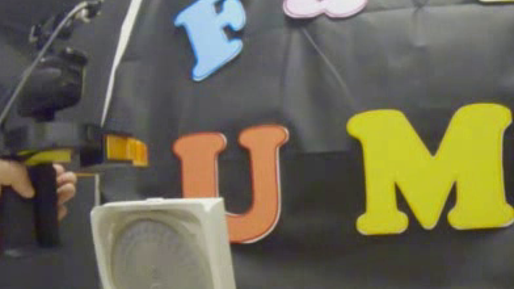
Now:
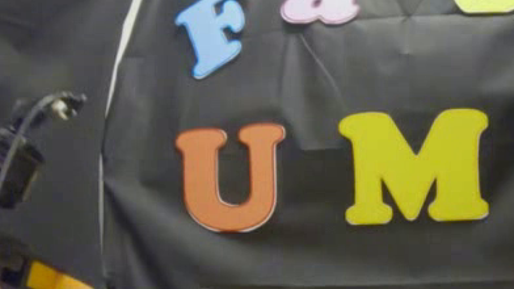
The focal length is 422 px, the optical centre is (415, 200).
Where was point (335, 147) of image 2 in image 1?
[343, 149]
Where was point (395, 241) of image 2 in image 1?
[412, 251]
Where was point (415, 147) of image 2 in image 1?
[431, 147]
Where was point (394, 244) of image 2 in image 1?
[411, 256]
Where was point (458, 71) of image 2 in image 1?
[476, 64]
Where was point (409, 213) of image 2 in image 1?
[427, 221]
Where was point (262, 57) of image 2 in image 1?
[265, 55]
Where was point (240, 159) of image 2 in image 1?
[241, 164]
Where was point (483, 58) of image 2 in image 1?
[502, 49]
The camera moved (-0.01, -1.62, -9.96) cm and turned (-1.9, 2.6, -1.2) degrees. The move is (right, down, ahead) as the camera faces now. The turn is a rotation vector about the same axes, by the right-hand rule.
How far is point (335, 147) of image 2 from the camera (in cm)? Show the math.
In image 1: (343, 149)
Lens distortion: too large to triangulate
Depth: about 103.2 cm
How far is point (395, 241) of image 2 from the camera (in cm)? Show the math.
In image 1: (412, 251)
Lens distortion: too large to triangulate
Depth: about 101.8 cm
